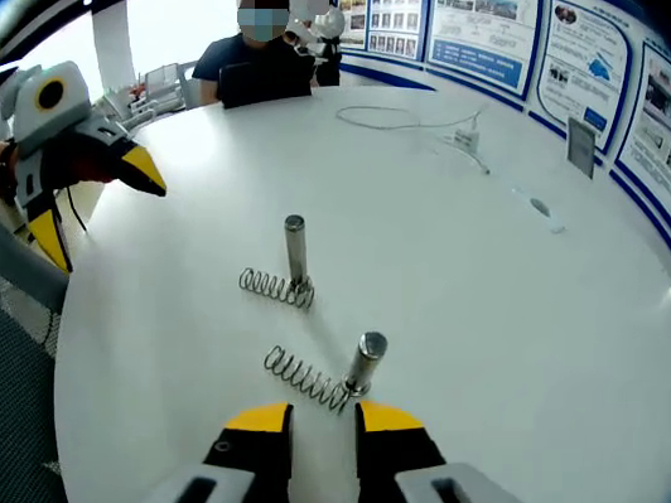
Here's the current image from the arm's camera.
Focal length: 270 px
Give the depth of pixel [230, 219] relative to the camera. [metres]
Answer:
About 0.235 metres.
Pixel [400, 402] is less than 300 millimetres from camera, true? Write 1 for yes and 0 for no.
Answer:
1
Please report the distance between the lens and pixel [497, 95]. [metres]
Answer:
The depth is 1.654 metres.
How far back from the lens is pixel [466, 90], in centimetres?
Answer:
Around 193.2 centimetres.
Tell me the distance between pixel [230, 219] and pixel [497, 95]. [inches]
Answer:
They're about 96.1 inches apart.
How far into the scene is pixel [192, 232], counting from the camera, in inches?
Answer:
Maybe 8.7 inches.
